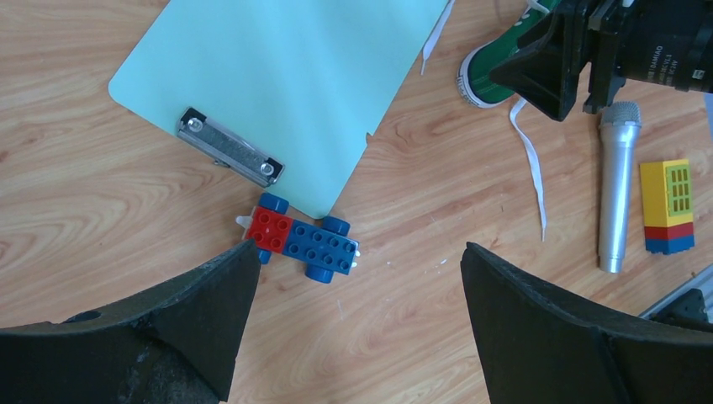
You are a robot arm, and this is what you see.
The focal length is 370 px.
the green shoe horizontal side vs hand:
right
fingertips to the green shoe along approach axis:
273 millimetres
